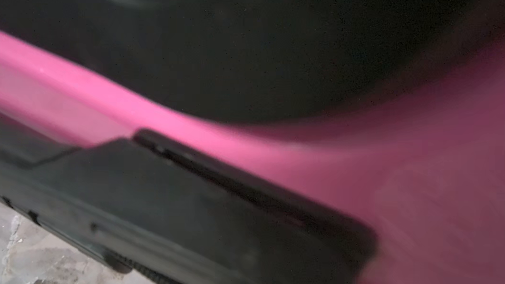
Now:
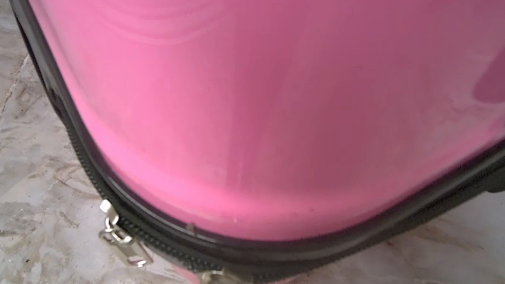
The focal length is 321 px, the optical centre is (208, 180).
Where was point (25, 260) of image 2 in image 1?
out of view
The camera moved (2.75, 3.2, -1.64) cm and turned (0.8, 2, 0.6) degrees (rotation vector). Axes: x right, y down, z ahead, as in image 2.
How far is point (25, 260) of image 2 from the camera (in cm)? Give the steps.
In image 1: out of view, so can't triangulate
Depth ≈ 20.8 cm
